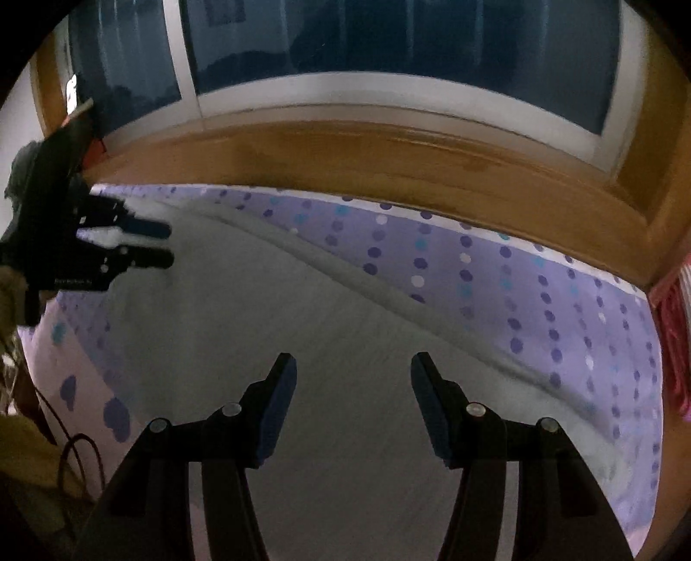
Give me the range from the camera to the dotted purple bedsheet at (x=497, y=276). ~20.7 centimeters
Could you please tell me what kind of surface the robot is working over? It appears to be a bed or similar padded surface beside a window, covered with a purple and pink sheet patterned with dots and hearts.
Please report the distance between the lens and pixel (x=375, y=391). ~17.4 centimeters
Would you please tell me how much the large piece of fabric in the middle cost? I'm sorry, but I can't tell the price of the fabric from a photo.
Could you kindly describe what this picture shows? A pair of black gripper fingers reaches over a large pale grey-green cloth spread on a dotted purple sheet, with another black gripper at the left and a wood-framed window ledge behind.
